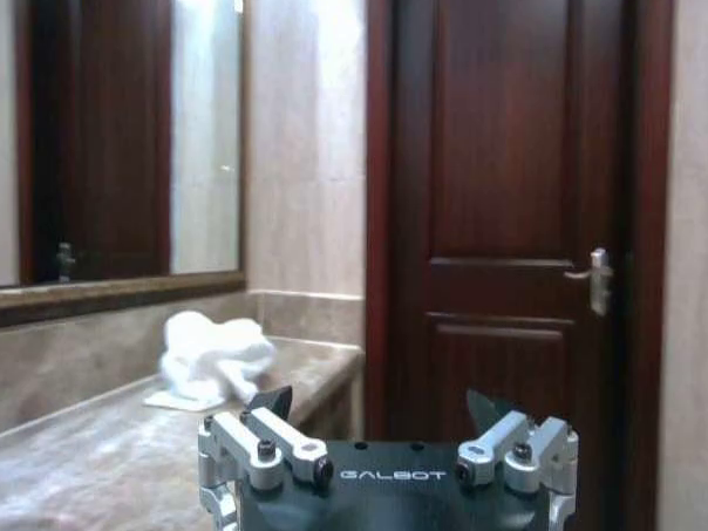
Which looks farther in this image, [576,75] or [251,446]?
[576,75]

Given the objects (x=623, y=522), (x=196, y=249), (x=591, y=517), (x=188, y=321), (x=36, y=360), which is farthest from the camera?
(x=196, y=249)

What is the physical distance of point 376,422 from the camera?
1189 millimetres

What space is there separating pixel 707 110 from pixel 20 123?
7.551 feet

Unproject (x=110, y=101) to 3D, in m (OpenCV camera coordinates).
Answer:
(-0.990, -0.503, 1.578)

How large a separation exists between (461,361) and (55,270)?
1.641 metres

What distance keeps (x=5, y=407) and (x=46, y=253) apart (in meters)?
1.242

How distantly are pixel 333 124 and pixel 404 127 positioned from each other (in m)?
0.236

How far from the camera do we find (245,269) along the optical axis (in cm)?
119.5

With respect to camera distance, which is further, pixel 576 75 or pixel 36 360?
pixel 576 75

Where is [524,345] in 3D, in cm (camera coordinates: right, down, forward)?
(53.1, 18.4, 116.2)

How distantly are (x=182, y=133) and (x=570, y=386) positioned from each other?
1.440 metres

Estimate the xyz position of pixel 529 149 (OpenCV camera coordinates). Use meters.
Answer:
(0.539, -0.267, 1.153)

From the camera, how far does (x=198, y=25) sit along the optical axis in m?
1.370

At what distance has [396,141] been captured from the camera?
1.267m

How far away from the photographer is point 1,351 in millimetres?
601

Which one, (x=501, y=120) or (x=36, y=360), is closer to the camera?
(x=36, y=360)

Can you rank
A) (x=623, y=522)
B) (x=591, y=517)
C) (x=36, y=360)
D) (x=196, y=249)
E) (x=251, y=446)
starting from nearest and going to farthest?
(x=251, y=446) → (x=36, y=360) → (x=623, y=522) → (x=591, y=517) → (x=196, y=249)

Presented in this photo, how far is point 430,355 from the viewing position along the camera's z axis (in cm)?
124.3

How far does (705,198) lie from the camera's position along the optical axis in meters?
0.947

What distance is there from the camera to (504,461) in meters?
0.130

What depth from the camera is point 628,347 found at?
101.1 centimetres

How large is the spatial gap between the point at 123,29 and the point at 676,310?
2024 millimetres
